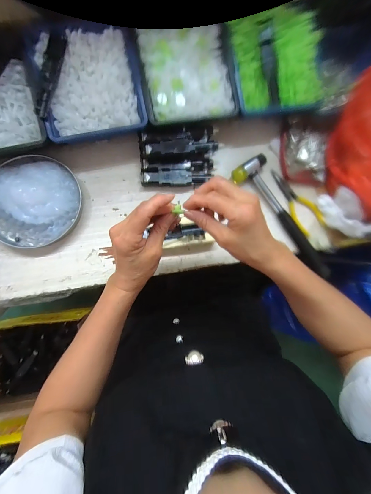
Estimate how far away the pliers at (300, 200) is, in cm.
39.8
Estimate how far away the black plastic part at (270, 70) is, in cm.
35.9
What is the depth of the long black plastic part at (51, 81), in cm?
32.6
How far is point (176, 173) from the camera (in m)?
0.369
